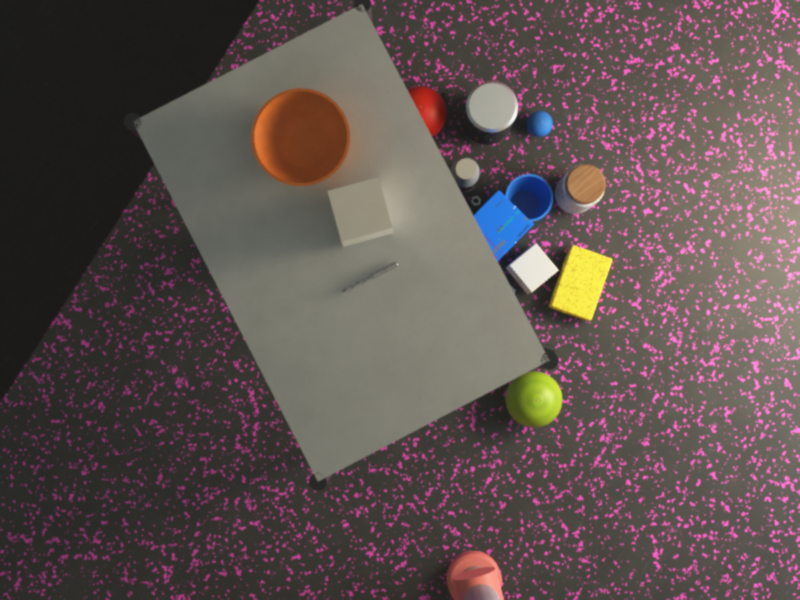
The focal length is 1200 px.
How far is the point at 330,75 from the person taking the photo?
1.211 meters

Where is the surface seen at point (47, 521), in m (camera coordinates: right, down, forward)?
(-0.526, 0.330, 1.788)

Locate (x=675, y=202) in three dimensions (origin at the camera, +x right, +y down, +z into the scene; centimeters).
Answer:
(41.6, -14.7, 181.1)

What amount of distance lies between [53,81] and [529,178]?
4.756ft

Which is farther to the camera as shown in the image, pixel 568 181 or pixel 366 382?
pixel 568 181

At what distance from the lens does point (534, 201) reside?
1807 mm

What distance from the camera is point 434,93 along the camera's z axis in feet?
5.774

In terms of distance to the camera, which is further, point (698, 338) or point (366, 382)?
point (698, 338)

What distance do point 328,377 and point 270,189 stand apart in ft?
0.649

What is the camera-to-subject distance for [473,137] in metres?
1.788

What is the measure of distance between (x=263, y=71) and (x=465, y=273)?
11.37 inches

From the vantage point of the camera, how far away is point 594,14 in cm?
182.5

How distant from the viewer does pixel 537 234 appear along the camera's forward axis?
5.934 ft

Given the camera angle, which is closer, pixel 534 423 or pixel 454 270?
pixel 454 270

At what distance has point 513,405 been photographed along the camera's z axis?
5.690 ft

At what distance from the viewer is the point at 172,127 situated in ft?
3.965

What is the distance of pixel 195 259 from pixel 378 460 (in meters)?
0.409

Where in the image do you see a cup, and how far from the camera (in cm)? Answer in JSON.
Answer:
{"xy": [530, 196], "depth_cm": 180.7}
